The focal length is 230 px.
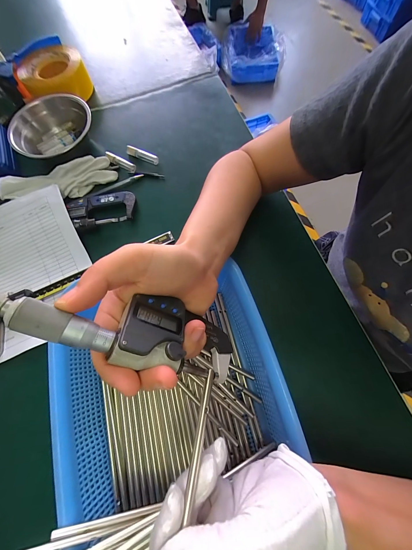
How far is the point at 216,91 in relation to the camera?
1.376ft

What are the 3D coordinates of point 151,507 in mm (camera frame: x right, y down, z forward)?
(-48, 205, 203)

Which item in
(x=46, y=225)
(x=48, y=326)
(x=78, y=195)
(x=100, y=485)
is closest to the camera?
(x=48, y=326)

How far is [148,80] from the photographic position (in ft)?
1.456

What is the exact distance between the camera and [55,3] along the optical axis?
1.392 meters

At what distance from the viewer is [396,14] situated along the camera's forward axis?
3.940 ft

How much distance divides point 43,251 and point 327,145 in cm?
37.9

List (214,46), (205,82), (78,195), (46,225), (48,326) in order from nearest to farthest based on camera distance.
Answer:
(48,326)
(46,225)
(78,195)
(205,82)
(214,46)

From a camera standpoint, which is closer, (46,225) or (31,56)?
(46,225)

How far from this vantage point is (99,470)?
0.235 m

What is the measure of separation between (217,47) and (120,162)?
154.1cm

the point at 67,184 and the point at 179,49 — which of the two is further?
the point at 179,49

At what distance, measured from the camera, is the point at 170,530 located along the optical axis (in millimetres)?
117

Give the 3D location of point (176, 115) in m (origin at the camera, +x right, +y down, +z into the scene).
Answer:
(-0.053, -0.286, 0.414)

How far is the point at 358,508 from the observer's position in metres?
0.143

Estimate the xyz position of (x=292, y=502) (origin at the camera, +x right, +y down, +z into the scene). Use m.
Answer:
(0.048, 0.125, 0.127)

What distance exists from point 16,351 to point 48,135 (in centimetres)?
34.6

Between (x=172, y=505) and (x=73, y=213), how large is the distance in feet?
1.166

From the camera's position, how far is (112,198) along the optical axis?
352mm

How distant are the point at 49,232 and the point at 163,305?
0.877 feet

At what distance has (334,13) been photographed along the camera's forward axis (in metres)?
1.448

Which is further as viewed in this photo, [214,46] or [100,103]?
[214,46]

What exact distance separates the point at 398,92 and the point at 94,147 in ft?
1.380
